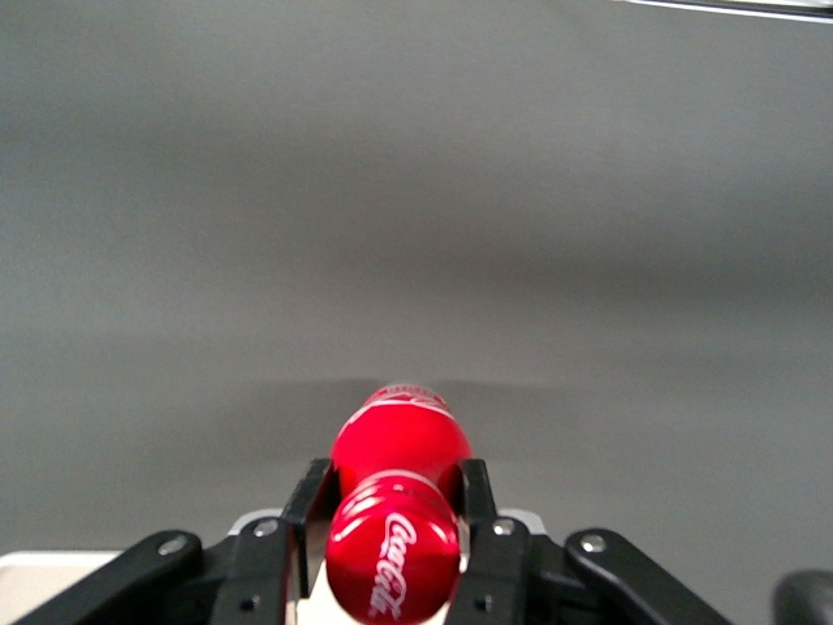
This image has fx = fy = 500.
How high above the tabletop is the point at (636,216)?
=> 0.000 m
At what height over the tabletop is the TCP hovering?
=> 0.186 m
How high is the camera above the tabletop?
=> 0.338 m
